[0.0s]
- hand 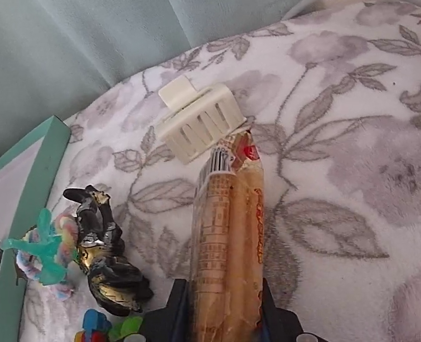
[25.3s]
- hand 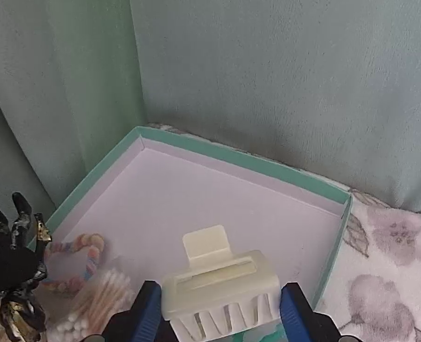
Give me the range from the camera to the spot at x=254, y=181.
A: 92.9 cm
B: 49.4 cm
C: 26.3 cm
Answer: C
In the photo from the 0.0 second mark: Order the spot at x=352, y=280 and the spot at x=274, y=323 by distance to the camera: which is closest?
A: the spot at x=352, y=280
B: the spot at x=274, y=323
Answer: B
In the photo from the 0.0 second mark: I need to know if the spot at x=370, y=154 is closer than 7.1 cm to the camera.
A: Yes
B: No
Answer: B
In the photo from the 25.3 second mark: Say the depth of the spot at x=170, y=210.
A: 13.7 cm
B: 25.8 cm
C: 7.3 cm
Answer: B
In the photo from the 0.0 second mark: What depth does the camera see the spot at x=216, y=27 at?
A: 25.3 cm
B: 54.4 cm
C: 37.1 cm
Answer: A
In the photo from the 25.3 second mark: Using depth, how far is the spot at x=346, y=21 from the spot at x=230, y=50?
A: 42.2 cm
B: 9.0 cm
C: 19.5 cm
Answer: B
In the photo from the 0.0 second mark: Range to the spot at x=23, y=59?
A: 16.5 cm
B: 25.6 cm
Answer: B
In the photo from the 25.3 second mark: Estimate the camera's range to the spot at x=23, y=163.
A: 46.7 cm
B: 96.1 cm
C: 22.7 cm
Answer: C
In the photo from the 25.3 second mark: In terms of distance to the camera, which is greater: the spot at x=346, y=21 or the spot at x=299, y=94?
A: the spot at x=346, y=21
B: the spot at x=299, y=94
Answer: B
